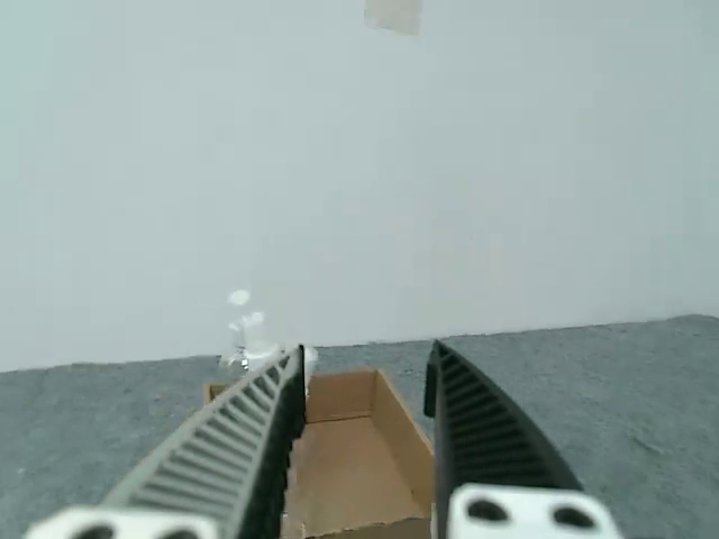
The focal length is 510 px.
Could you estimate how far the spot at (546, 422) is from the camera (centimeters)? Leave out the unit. 49.9
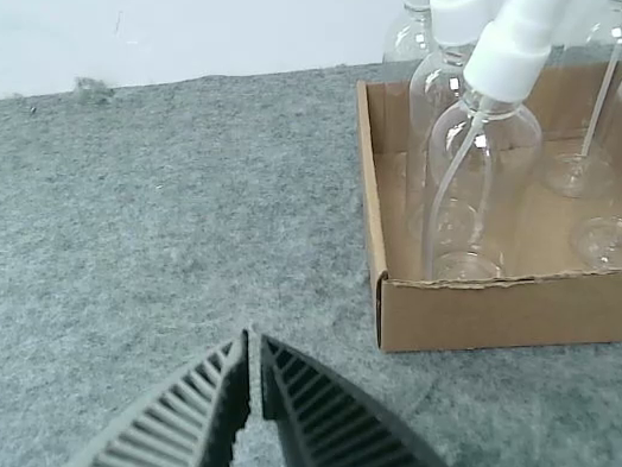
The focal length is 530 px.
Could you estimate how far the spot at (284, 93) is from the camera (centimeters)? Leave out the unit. 43.5
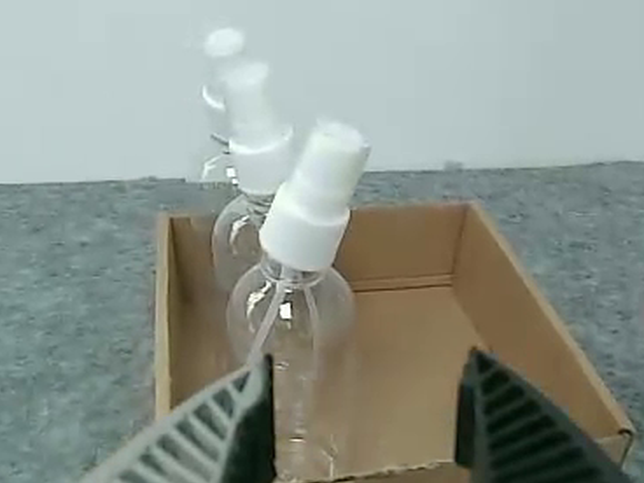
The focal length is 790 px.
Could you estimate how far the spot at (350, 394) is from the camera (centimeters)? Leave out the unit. 34.4
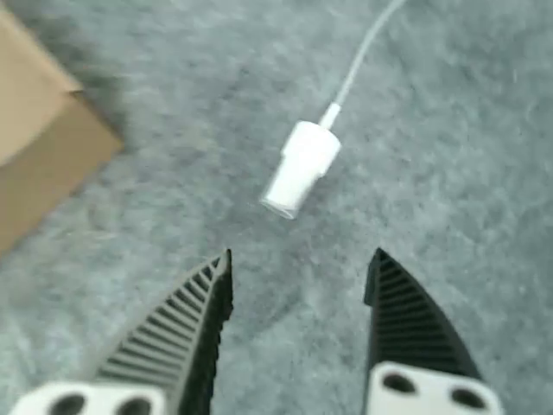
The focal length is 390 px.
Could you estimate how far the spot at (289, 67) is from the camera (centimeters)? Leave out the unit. 19.0
